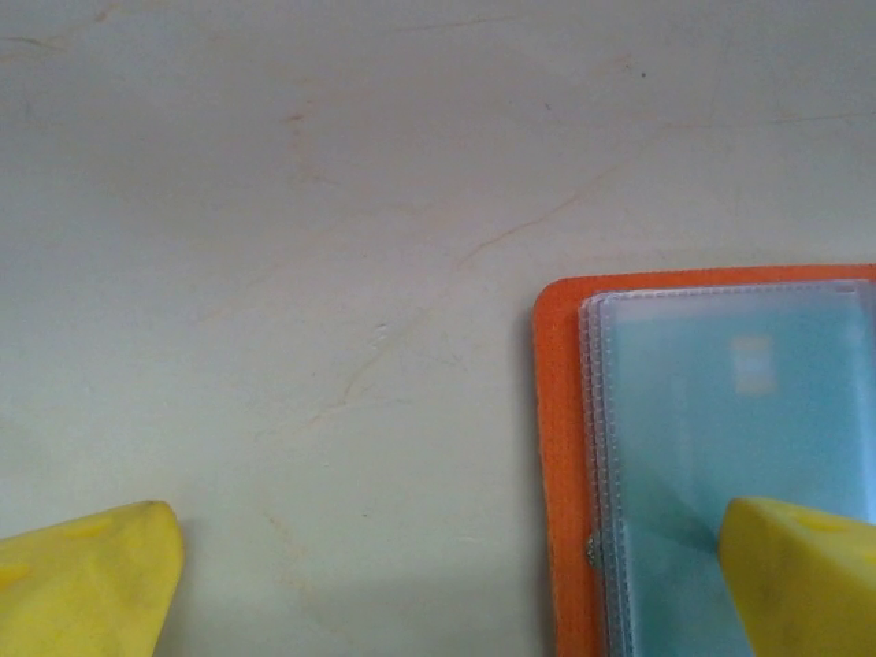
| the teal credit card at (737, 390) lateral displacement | right 6 cm |
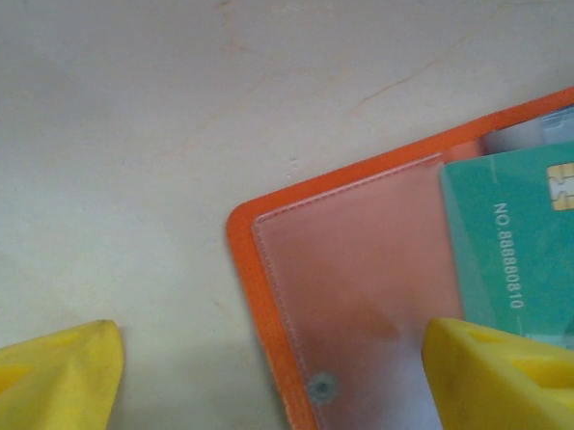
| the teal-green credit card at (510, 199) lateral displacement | right 6 cm |
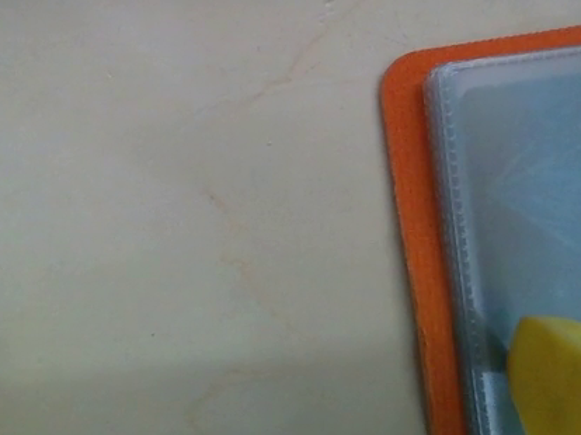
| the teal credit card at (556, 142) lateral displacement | right 6 cm |
